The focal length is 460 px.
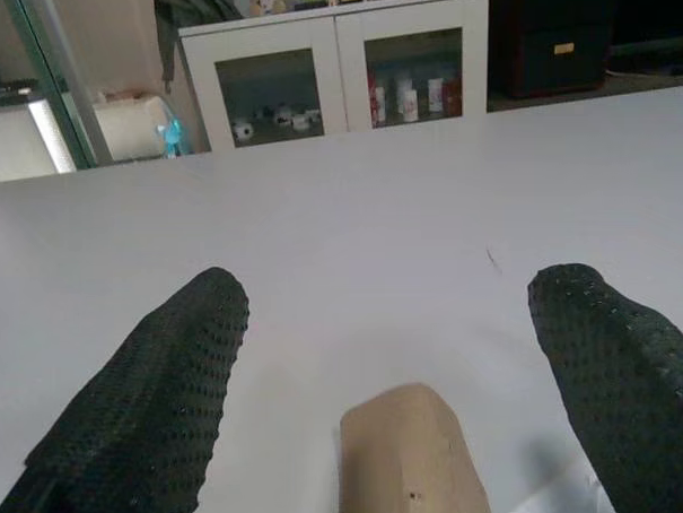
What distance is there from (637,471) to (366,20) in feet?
3.385

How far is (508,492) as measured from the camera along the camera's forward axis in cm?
14.1

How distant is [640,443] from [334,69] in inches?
40.28

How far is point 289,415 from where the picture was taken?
7.28 inches

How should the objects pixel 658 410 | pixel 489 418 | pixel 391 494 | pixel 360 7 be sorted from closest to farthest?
pixel 658 410 → pixel 391 494 → pixel 489 418 → pixel 360 7

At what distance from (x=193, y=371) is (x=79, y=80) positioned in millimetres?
1423

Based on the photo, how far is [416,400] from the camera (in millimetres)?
141

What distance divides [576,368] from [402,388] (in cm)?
7.3

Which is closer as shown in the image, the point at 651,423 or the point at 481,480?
the point at 651,423

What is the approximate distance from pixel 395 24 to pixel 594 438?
1.028 m

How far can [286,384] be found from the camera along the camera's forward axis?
200 mm

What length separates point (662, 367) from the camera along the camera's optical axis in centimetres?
6.3

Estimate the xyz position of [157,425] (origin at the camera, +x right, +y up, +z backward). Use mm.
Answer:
(-25, -23, -63)

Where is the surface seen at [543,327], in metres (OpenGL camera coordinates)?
(0.043, -0.015, -0.095)

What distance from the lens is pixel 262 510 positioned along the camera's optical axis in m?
0.151

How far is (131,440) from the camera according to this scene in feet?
0.191

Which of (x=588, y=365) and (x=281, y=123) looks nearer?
(x=588, y=365)

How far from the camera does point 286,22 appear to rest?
94.4cm

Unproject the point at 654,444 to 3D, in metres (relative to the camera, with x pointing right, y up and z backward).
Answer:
(0.045, -0.027, -0.063)

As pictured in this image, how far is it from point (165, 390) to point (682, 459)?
71 millimetres

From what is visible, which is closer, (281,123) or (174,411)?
(174,411)

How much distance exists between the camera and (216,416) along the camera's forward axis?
82 mm

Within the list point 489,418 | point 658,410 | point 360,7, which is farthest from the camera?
point 360,7
